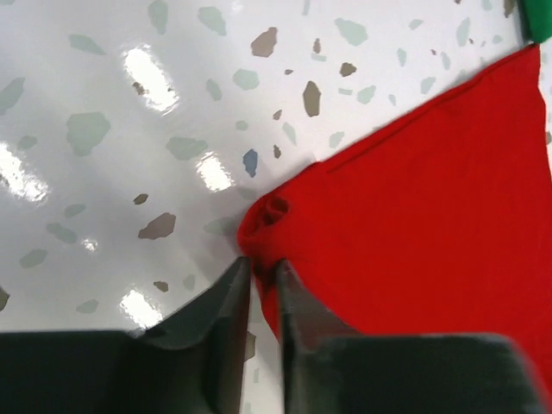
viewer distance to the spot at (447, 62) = 25.1 centimetres
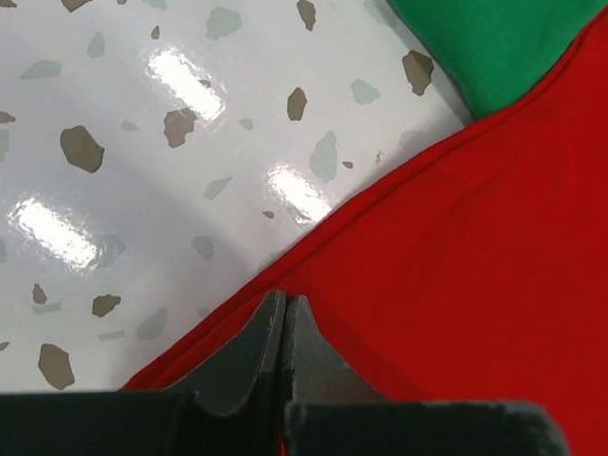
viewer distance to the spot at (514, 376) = 23.7 centimetres
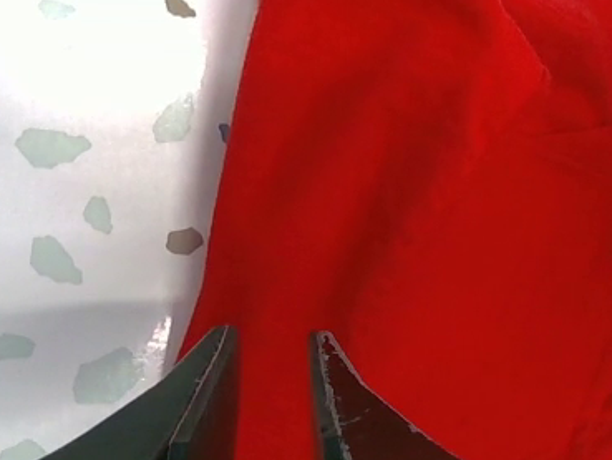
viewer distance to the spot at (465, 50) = 15.9 centimetres
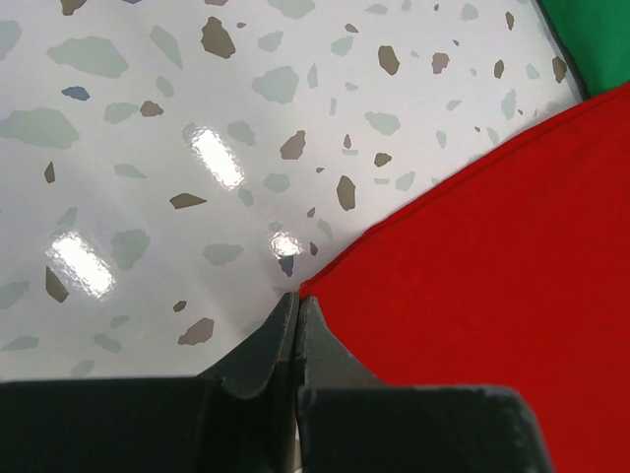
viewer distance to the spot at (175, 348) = 20.7 centimetres
